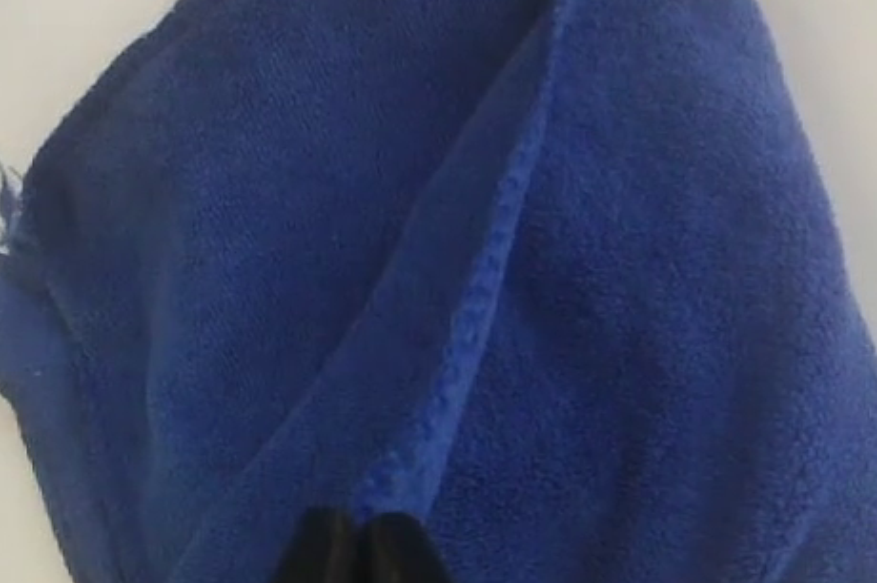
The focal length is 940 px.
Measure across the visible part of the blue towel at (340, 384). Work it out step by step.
True size: about 17.5 cm
Opposite edges: (49, 514), (817, 172)
Size in pixels = sqrt((817 - 49)^2 + (514 - 172)^2) = 841 px
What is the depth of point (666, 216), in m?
0.171
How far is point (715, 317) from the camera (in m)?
0.165
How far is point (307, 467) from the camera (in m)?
0.161
